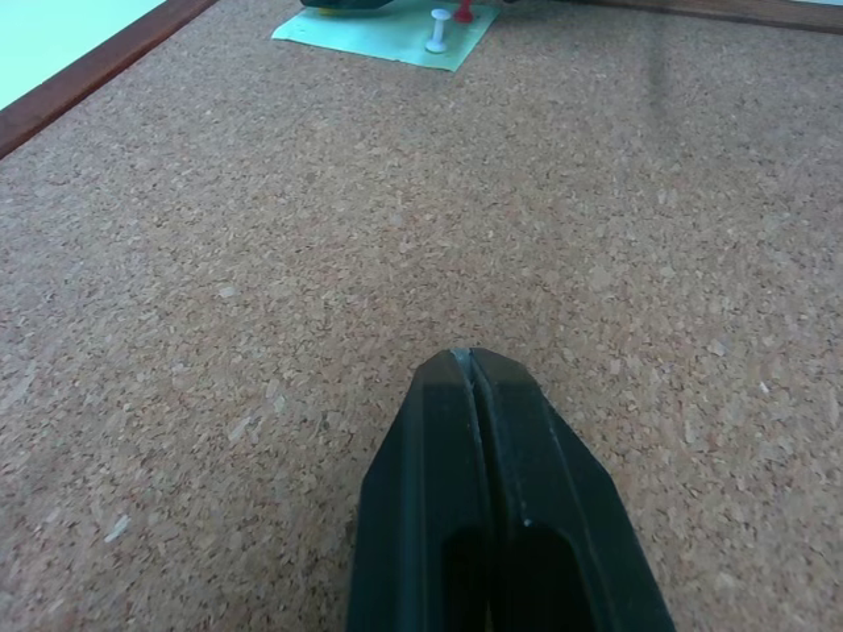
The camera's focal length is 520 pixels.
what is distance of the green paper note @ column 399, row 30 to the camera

196 mm

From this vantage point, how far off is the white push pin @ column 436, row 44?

186 mm

